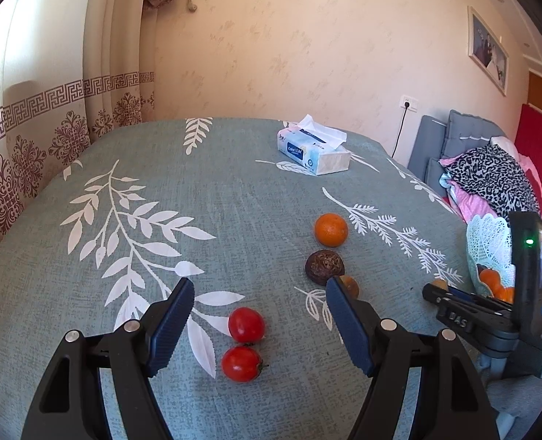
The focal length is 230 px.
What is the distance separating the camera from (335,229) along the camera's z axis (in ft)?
0.80

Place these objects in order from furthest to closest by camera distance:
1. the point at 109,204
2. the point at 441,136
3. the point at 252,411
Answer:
the point at 441,136, the point at 109,204, the point at 252,411

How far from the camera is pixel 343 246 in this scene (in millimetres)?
260

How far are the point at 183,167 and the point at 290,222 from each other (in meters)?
0.21

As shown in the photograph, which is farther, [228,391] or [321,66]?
[321,66]

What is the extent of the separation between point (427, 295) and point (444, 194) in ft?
4.87

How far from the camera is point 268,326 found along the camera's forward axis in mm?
171

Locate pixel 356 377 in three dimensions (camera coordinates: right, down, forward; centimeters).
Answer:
(6.9, 12.5, 13.8)

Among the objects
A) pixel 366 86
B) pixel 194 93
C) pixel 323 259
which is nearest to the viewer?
pixel 323 259

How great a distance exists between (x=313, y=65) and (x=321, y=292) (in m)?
1.19

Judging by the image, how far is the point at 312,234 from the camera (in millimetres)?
270

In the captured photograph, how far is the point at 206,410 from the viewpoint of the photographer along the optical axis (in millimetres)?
106

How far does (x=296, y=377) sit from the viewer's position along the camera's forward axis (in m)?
0.14

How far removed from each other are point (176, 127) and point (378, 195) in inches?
18.03

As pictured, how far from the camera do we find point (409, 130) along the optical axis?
130.8 centimetres

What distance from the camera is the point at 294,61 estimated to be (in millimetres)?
947

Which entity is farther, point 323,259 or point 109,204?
point 109,204

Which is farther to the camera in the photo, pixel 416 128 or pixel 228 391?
pixel 416 128

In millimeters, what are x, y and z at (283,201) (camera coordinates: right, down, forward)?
(17, -26, 314)

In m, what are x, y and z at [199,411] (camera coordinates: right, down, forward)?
(-0.046, 0.129, 0.105)

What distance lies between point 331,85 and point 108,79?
107.8 cm

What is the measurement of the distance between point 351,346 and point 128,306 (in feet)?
0.59

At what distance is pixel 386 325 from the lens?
0.238 feet
